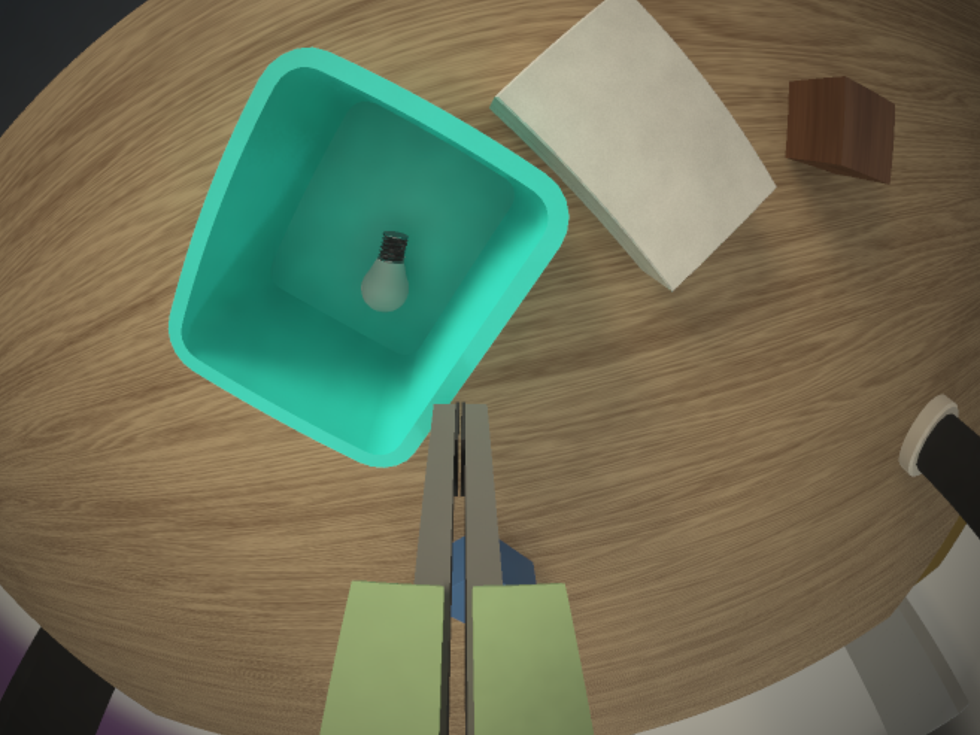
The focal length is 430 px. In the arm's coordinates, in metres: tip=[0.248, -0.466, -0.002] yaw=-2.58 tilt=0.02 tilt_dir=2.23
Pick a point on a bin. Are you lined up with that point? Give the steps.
Bin: pixel (324, 233)
Going straight down, the gripper lands at: (461, 331)
Offset right in the picture ≈ -0.065 m
Offset up in the picture ≈ 0.050 m
Picture right, in the arm's axes = (cos(yaw), sin(yaw)) = (cos(-2.58), sin(-2.58)) = (-0.846, -0.533)
Picture up, in the arm's axes = (-sin(yaw), cos(yaw)) = (0.533, -0.846)
Move = offset right × picture right + offset up × picture up = -0.065 × (-0.846, -0.533) + 0.050 × (0.533, -0.846) = (0.082, -0.008) m
Goal = tip + move = (0.248, -0.466) + (0.082, -0.008) = (0.330, -0.474) m
Length of the move = √(0.082² + (-0.008)²) = 0.082 m
Lined up (within 0.02 m)? 0.082 ≥ 0.02, so no
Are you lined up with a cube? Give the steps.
Cube: pixel (840, 128)
Going straight down, the gripper lands at: (461, 331)
Offset right in the picture ≈ 0.173 m
Offset up in the picture ≈ 0.124 m
Picture right, in the arm's axes = (cos(yaw), sin(yaw)) = (cos(-2.58), sin(-2.58)) = (-0.846, -0.533)
Picture up, in the arm's axes = (-sin(yaw), cos(yaw)) = (0.533, -0.846)
Move = offset right × picture right + offset up × picture up = 0.173 × (-0.846, -0.533) + 0.124 × (0.533, -0.846) = (-0.080, -0.197) m
Goal = tip + move = (0.248, -0.466) + (-0.080, -0.197) = (0.168, -0.663) m
Length of the move = √((-0.080)² + (-0.197)²) = 0.213 m
Lined up (within 0.02 m)? 0.213 ≥ 0.02, so no
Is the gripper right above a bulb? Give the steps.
Bulb: pixel (387, 275)
Going straight down, the gripper lands at: (461, 331)
Offset right in the picture ≈ -0.032 m
Offset up in the picture ≈ 0.034 m
Picture right, in the arm's axes = (cos(yaw), sin(yaw)) = (cos(-2.58), sin(-2.58)) = (-0.846, -0.533)
Picture up, in the arm's axes = (-sin(yaw), cos(yaw)) = (0.533, -0.846)
Move = offset right × picture right + offset up × picture up = -0.032 × (-0.846, -0.533) + 0.034 × (0.533, -0.846) = (0.045, -0.012) m
Goal = tip + move = (0.248, -0.466) + (0.045, -0.012) = (0.293, -0.478) m
Length of the move = √(0.045² + (-0.012)²) = 0.047 m
Lined up (within 0.02 m)? 0.047 ≥ 0.02, so no
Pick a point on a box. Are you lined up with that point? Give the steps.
Box: pixel (637, 137)
Going straight down, the gripper lands at: (461, 331)
Offset right in the picture ≈ 0.066 m
Offset up in the picture ≈ 0.097 m
Picture right, in the arm's axes = (cos(yaw), sin(yaw)) = (cos(-2.58), sin(-2.58)) = (-0.846, -0.533)
Picture up, in the arm's axes = (-sin(yaw), cos(yaw)) = (0.533, -0.846)
Move = offset right × picture right + offset up × picture up = 0.066 × (-0.846, -0.533) + 0.097 × (0.533, -0.846) = (-0.004, -0.117) m
Goal = tip + move = (0.248, -0.466) + (-0.004, -0.117) = (0.244, -0.583) m
Length of the move = √((-0.004)² + (-0.117)²) = 0.117 m
Lined up (within 0.02 m)? 0.117 ≥ 0.02, so no
